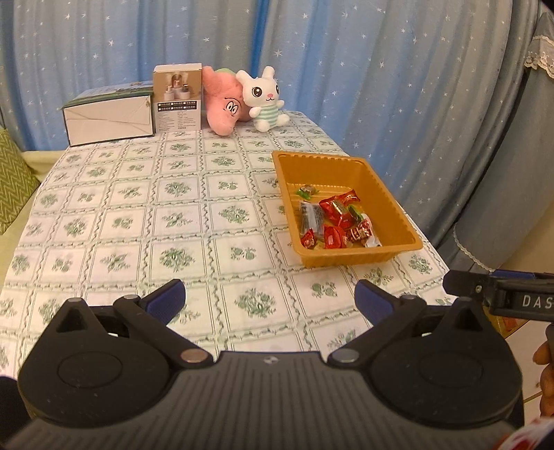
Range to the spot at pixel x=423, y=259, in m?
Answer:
0.429 m
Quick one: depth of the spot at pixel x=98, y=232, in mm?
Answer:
380 mm
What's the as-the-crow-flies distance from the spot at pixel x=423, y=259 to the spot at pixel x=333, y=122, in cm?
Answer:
76.4 cm
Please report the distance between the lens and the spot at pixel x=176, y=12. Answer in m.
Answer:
0.658 m
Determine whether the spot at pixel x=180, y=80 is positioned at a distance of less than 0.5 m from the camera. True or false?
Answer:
false
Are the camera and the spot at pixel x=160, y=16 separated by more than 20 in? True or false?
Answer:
true
